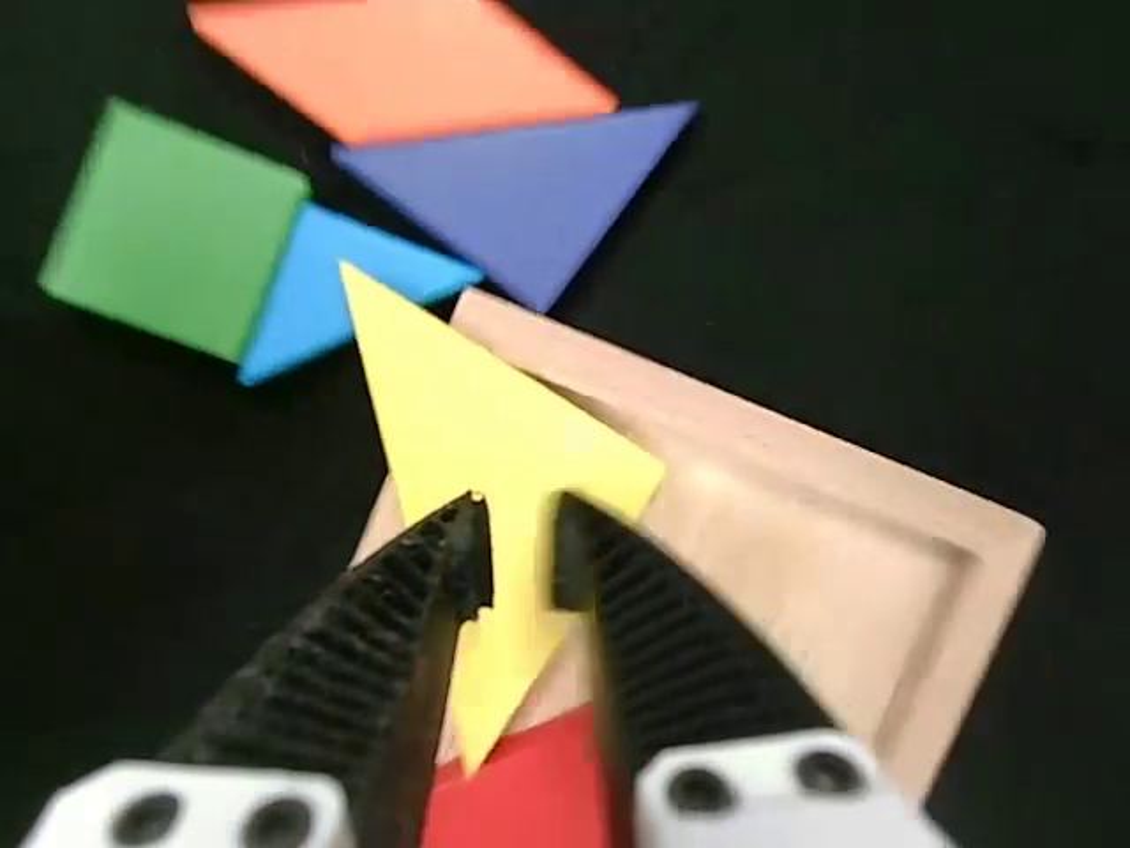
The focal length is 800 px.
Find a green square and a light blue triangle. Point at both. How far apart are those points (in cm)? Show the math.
Green square: pixel (173, 228), depth ≈ 15.0 cm
Light blue triangle: pixel (304, 317), depth ≈ 15.6 cm
Offset in the image plane ≈ 2.7 cm
Depth offset = 15.6 − 15.0 = 0.6 cm
Distance = √(offset in the image plane² + depth offset²) = √(2.7² + 0.6²) = 2.8 cm
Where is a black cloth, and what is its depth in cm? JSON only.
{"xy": [876, 246], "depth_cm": 16.3}
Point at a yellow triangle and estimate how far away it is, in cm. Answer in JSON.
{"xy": [465, 423], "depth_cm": 15.6}
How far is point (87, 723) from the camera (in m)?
0.157
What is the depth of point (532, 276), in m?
0.159
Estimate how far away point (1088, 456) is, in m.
0.170
